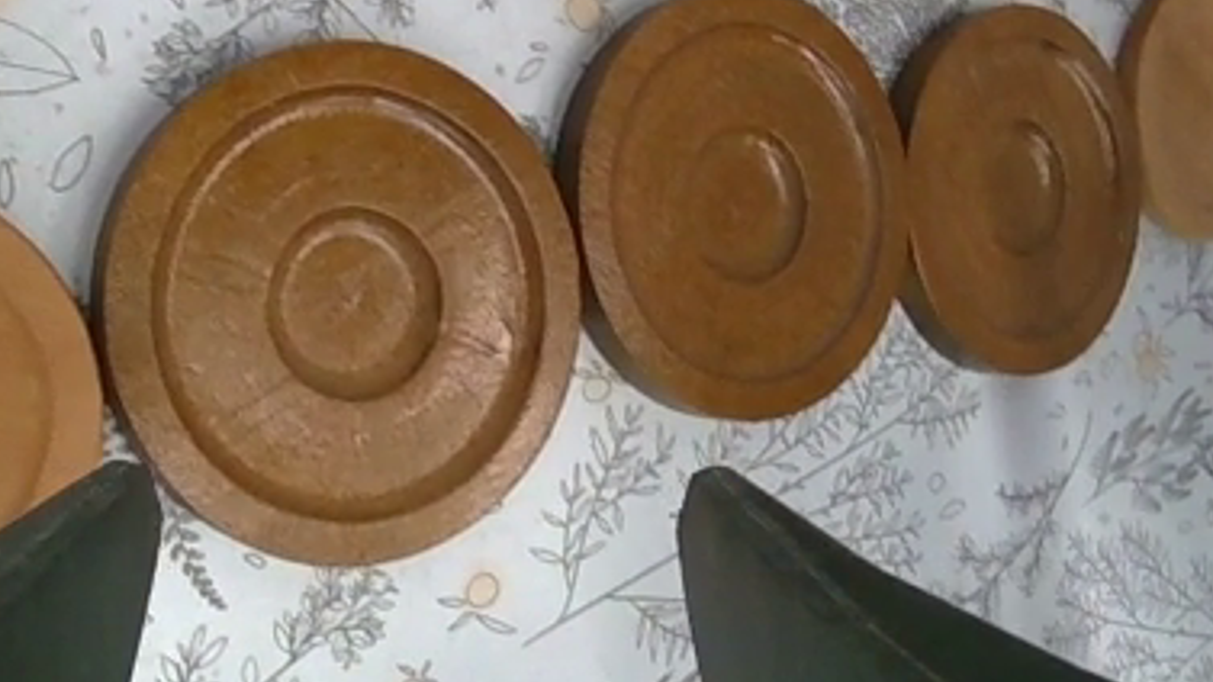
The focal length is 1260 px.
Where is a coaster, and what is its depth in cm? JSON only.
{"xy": [342, 268], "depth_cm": 26.3}
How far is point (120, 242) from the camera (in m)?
0.23
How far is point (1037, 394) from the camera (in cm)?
38.8
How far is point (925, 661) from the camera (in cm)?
8.8
